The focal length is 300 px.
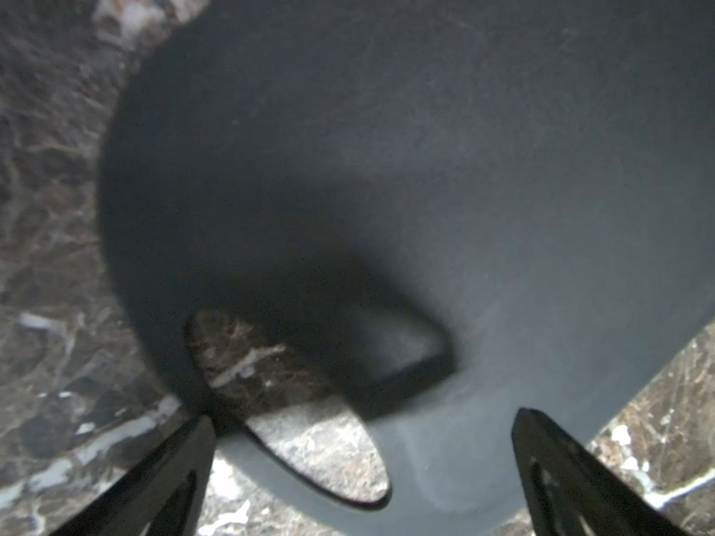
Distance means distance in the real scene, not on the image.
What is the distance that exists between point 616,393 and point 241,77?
7.72 inches

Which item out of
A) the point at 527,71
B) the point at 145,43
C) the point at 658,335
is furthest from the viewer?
the point at 658,335

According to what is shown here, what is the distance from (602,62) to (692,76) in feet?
0.143

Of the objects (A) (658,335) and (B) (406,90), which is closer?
(B) (406,90)

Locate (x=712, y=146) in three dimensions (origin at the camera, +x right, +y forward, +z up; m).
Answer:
(0.146, 0.123, 0.047)

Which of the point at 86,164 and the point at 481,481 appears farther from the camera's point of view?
the point at 481,481

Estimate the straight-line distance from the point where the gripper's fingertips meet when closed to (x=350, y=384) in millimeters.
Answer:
17

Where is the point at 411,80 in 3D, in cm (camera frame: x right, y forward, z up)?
(1.7, 9.3, 5.5)

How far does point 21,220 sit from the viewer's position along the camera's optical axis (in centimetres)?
8.0

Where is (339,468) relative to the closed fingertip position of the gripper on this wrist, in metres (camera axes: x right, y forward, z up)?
(-0.007, 0.020, -0.023)

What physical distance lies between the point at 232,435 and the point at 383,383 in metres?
0.055

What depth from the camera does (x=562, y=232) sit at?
11.4 cm

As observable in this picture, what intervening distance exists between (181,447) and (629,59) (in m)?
0.188

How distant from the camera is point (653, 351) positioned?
14.2cm

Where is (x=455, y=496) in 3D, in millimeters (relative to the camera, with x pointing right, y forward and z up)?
(42, 132, -93)

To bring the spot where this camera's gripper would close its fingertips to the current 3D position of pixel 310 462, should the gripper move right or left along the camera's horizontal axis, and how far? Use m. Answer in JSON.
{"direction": "left", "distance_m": 0.017}

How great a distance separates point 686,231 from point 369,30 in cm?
15.4

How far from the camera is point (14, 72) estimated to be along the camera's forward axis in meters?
0.074

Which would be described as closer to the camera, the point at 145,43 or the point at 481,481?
the point at 145,43

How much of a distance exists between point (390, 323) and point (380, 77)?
0.076m

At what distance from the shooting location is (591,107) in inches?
4.20

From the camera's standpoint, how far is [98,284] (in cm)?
8.7

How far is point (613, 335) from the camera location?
13.4cm

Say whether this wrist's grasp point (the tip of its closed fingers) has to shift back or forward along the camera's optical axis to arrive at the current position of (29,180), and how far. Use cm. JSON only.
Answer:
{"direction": "back", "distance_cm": 1.7}

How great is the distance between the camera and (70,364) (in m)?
0.089

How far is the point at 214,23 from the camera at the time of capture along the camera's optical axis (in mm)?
81

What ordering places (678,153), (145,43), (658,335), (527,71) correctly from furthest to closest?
(658,335) > (678,153) > (527,71) > (145,43)
